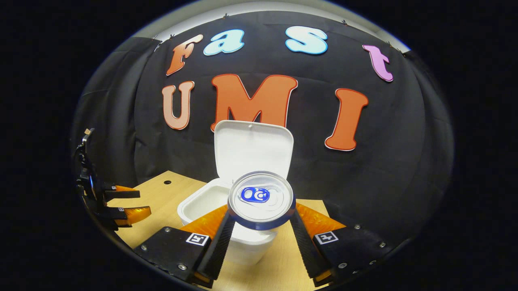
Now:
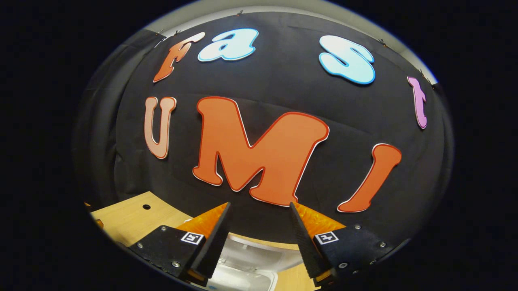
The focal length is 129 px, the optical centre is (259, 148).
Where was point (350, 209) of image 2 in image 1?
[337, 146]
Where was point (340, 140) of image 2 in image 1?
[308, 88]
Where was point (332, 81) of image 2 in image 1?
[295, 55]
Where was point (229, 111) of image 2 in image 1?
[234, 81]
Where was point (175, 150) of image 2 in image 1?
[194, 118]
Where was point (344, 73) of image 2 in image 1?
[303, 49]
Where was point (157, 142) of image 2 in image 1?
[177, 117]
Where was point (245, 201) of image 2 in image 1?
hidden
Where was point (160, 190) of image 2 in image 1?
[179, 163]
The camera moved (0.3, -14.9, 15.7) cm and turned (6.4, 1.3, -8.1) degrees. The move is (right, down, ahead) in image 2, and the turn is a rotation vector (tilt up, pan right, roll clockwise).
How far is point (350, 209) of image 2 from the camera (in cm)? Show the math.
Same point in image 1: (337, 146)
Lens distortion: too large to triangulate
Depth ≈ 29.5 cm
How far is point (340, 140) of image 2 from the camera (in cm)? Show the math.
Same point in image 1: (308, 88)
Lens distortion: too large to triangulate
Depth ≈ 25.7 cm
